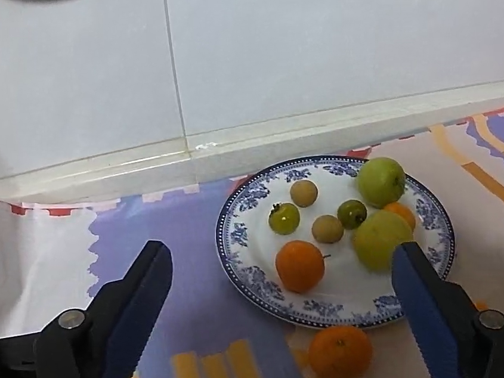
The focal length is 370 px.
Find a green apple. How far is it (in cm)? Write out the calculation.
Location: (380, 180)
Endpoints: (359, 191), (403, 171)
Size in the image = √((403 − 359)² + (191 − 171)²) = 48 px
True size ≈ 4.8 cm
Distance from the camera = focal length × true size / size in the image = 370 × 4.8 / 48 = 37.0 cm
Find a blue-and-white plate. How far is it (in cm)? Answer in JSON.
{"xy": [350, 293], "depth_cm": 27.1}
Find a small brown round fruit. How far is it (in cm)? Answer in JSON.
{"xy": [327, 229], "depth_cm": 31.4}
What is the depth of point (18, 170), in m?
0.32
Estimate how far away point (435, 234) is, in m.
0.31
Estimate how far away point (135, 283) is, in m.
0.09
